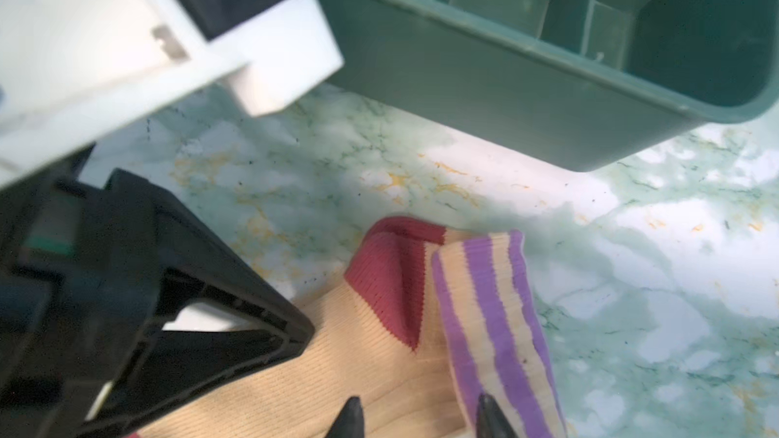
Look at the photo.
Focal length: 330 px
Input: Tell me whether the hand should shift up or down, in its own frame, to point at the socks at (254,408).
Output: down
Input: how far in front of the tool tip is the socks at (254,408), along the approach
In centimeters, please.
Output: 3.7
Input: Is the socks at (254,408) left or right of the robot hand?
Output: left
